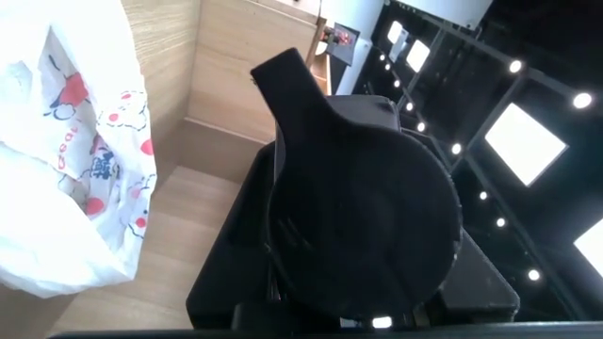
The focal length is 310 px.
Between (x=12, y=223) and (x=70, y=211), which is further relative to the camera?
(x=70, y=211)

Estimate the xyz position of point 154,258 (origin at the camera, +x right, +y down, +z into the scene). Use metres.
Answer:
(-0.280, 0.174, 0.579)

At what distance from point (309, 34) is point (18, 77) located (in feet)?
1.701

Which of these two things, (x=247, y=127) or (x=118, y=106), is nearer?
(x=118, y=106)

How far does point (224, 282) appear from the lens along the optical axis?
0.246 feet

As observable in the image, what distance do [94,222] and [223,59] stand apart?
0.442 m

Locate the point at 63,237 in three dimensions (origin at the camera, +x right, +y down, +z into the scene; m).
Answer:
(-0.203, 0.061, 0.259)

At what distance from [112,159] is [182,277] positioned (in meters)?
0.266

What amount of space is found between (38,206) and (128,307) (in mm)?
335

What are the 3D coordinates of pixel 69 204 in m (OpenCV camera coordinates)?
(-0.204, 0.034, 0.267)

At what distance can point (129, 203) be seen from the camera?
422 mm

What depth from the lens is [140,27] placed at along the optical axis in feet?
1.411

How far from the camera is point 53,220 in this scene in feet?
0.817

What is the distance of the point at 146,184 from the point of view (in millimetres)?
426

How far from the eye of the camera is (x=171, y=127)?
0.689 metres

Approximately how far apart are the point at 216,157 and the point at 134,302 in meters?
0.386

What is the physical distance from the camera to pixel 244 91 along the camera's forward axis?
28.64 inches

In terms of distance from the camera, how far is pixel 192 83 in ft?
2.363

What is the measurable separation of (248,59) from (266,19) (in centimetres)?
9.4

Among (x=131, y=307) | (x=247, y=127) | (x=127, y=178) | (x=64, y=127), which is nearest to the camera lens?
(x=64, y=127)

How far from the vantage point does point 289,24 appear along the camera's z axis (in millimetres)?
652

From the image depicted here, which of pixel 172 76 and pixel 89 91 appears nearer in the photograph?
pixel 89 91

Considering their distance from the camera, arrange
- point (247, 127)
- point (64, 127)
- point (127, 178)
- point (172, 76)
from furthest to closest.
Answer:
point (247, 127) → point (172, 76) → point (127, 178) → point (64, 127)
